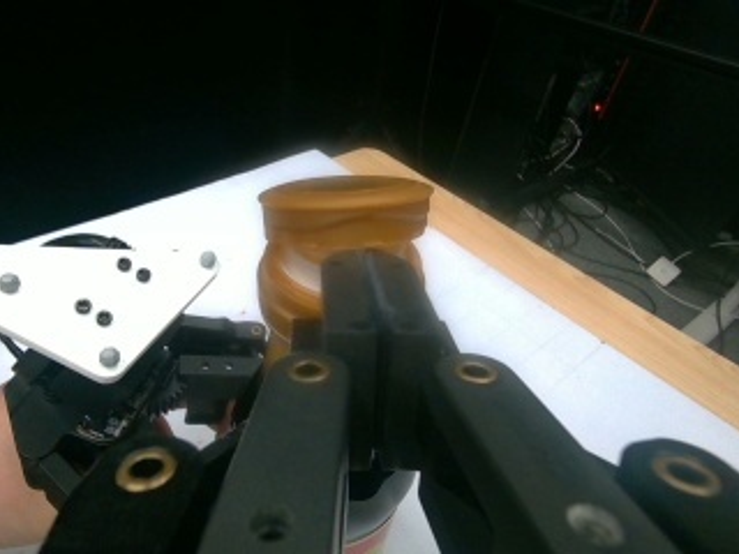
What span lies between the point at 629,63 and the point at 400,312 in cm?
205.8

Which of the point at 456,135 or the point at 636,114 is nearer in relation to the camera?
the point at 456,135

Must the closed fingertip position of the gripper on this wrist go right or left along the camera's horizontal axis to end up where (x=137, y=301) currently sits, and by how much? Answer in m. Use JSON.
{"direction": "left", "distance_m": 0.068}

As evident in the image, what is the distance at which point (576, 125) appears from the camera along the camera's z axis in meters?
1.858

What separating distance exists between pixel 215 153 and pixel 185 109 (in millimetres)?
128

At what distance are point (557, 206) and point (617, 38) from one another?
0.996m

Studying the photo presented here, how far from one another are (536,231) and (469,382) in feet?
6.054

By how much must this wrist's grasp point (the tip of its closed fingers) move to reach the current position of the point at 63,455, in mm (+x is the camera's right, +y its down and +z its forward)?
(-100, 53, 45)

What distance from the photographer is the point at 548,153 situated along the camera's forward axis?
1.886 meters

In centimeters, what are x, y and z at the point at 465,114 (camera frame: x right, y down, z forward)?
(25.8, -44.6, 140.2)

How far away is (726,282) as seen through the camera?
1.623 meters

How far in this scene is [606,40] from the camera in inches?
40.36

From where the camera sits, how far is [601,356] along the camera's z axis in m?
0.436

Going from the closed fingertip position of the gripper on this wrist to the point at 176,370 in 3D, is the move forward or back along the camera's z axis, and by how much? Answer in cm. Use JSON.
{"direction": "forward", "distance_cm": 8.5}

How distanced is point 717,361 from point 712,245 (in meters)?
1.396

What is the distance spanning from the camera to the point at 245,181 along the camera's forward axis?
1.872 feet

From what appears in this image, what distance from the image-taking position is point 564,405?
1.283 feet

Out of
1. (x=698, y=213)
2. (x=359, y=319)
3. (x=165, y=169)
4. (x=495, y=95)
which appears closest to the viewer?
(x=359, y=319)

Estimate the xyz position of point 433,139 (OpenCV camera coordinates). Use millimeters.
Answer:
(185, -409, 1516)

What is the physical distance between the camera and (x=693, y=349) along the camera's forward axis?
0.483 m

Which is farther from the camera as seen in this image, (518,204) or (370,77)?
(518,204)

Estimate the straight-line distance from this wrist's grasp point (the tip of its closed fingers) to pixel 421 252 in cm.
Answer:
40.1

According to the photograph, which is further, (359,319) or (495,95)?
(495,95)

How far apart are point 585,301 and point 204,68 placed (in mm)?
790

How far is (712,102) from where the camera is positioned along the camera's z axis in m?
1.566

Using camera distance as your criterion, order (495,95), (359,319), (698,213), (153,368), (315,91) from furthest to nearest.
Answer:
1. (698,213)
2. (495,95)
3. (315,91)
4. (153,368)
5. (359,319)

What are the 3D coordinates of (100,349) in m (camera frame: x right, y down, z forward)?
(-0.074, 0.020, 0.131)
